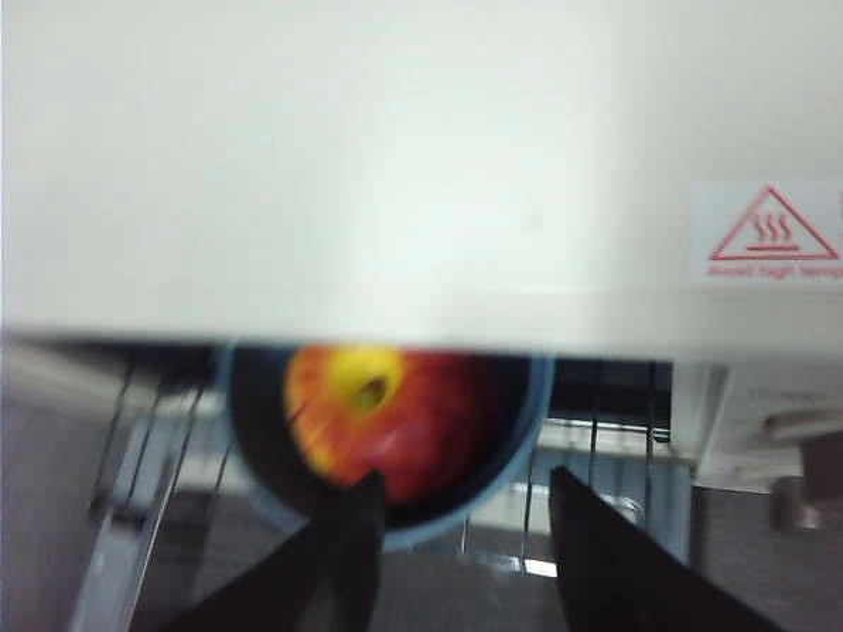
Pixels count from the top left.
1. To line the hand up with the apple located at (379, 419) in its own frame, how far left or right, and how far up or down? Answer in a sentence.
In the tool frame, pointing the fingers straight at the apple located at (379, 419) calls for a shift of 2.9 centimeters to the left and 3.1 centimeters down.
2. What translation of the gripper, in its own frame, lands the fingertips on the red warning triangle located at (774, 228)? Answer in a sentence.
Head 5.4 centimeters to the right, 4.9 centimeters up and 0.8 centimeters forward.
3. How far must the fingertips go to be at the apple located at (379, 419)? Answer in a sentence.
I estimate 9.5 centimeters.
